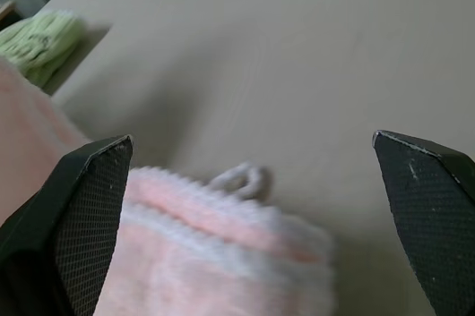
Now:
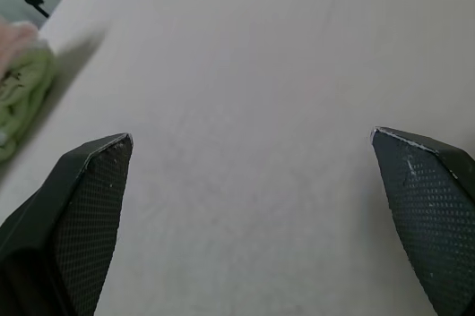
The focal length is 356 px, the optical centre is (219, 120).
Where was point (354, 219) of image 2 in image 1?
[357, 220]
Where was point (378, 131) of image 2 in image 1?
on the gripper
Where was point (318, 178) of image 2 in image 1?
[328, 183]
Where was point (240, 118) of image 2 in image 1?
[258, 124]
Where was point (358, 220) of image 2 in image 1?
[361, 221]
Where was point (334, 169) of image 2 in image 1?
[343, 178]
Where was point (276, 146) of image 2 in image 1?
[291, 152]
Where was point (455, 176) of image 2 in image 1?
on the gripper
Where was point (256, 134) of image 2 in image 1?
[273, 140]
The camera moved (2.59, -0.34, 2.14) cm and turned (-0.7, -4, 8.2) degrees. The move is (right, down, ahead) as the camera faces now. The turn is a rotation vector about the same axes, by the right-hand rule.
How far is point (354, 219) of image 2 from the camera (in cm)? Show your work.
In image 1: (357, 220)
Lens distortion: small
With the camera's turn undone = (357, 220) rotated by (0.7, 4, -8.2) degrees = (399, 195)
Shift in x = 399 − 354 = 45 px
Pixels from centre = 399 − 219 = 180 px
Depth = (focal length × move right − pixels from centre × move ahead) ÷ shift = (356 × 2.59 − 180 × 2.14) ÷ 45 = (922.04 − 385.2) ÷ 45 = 536.84 ÷ 45 = 11.9 cm
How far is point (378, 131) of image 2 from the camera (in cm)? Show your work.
In image 1: it moves with the camera, so can't triangulate
Depth by eye ≈ 10.0 cm
